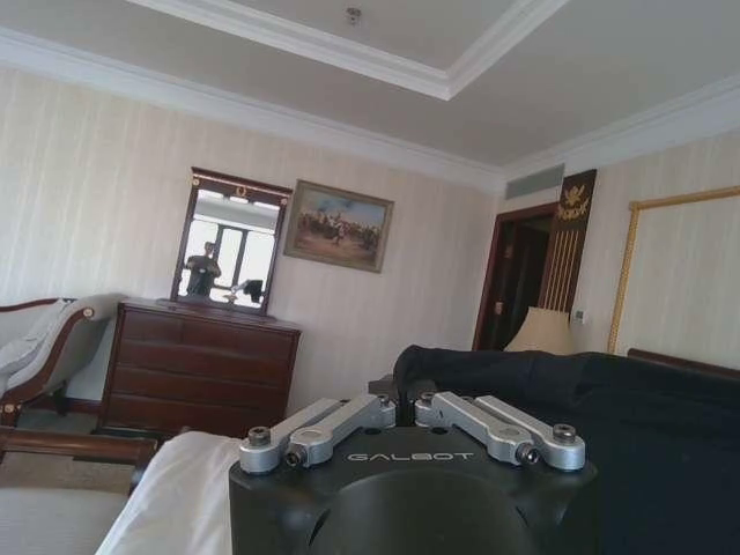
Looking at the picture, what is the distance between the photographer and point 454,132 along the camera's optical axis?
332.2cm

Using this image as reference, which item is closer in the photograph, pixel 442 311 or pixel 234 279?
pixel 234 279

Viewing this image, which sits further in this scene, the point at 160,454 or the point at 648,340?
the point at 648,340

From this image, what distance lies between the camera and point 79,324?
100.54 inches

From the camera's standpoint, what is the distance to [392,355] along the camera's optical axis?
12.333 feet

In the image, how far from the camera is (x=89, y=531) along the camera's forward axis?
124.3 centimetres

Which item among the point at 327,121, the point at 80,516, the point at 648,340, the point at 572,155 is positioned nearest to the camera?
the point at 80,516

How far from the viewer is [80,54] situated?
3030 millimetres

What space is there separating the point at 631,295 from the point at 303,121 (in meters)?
2.57

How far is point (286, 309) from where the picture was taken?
3.56m

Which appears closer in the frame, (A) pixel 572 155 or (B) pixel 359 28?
(B) pixel 359 28

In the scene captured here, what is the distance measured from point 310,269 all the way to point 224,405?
119.1cm

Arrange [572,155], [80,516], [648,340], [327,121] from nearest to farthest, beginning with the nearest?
[80,516] < [648,340] < [572,155] < [327,121]

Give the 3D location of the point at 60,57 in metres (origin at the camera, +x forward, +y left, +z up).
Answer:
(3.034, 2.088, 1.520)

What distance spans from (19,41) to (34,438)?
285.3 cm

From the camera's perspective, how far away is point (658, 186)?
238.6cm

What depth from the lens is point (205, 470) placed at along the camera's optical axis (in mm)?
1335

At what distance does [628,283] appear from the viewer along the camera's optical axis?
2.46 m

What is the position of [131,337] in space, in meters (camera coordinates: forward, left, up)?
(2.839, 1.507, -0.334)

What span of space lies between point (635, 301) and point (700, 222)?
48.8cm

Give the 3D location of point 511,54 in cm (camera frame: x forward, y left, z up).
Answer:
(221.9, -68.3, 112.1)

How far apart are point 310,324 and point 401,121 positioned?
1.68m

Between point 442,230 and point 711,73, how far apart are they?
6.907ft
